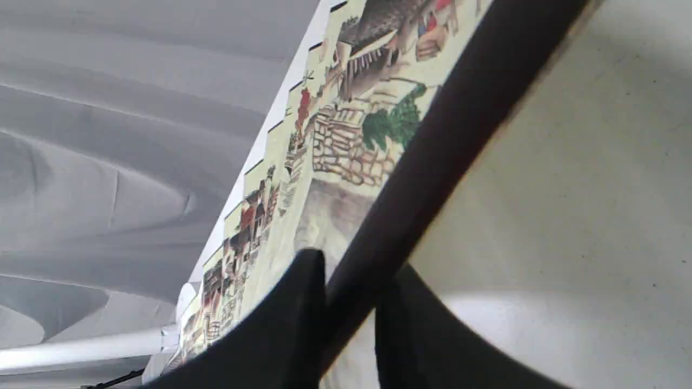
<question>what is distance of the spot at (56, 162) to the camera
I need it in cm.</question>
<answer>157</answer>
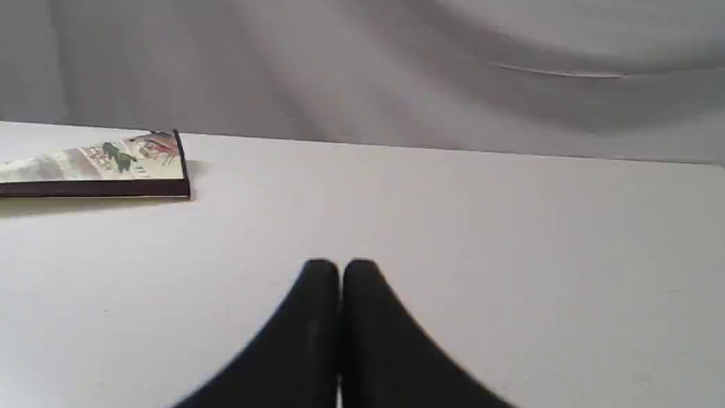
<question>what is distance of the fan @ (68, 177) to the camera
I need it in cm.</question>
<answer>56</answer>
